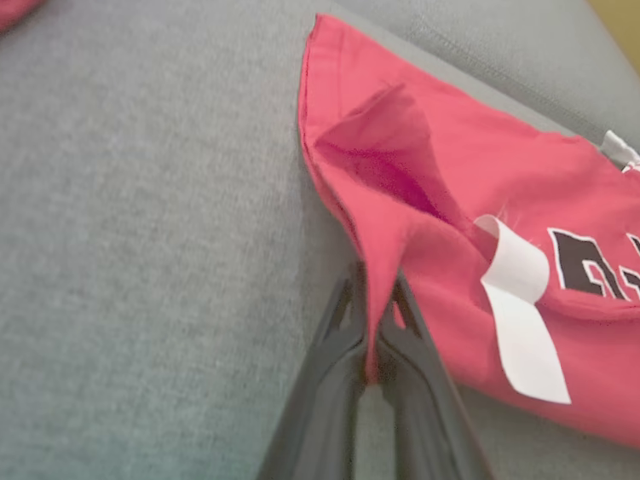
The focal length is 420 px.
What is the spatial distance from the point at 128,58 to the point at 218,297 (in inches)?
4.19

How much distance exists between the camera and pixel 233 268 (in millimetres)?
136

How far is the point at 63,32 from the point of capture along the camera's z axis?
165mm

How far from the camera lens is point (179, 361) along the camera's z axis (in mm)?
117

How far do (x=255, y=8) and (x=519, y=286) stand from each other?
0.664ft

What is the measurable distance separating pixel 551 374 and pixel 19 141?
17.3cm

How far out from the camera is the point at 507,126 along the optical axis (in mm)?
261

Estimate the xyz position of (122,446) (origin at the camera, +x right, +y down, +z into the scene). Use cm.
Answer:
(-4.7, 4.9, 10.3)

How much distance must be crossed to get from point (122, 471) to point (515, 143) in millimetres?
258

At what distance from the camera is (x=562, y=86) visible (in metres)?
0.497

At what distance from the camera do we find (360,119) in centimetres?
13.8

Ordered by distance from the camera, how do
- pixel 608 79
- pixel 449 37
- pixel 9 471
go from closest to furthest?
pixel 9 471, pixel 449 37, pixel 608 79

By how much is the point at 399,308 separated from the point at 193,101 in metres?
0.124

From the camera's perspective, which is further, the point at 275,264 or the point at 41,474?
the point at 275,264

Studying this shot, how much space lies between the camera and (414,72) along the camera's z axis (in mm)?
254

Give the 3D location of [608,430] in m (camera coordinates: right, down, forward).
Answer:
(0.106, 0.070, 0.139)

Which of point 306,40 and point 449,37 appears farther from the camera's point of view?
point 449,37

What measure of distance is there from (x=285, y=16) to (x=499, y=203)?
16.0 cm

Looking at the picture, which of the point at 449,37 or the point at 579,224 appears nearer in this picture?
the point at 579,224

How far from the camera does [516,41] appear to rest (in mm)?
491

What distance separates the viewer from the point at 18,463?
0.095 meters

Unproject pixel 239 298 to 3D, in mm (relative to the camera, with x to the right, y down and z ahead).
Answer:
(-24, 18, 131)

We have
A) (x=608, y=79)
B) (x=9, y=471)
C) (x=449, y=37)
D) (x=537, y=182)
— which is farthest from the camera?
(x=608, y=79)
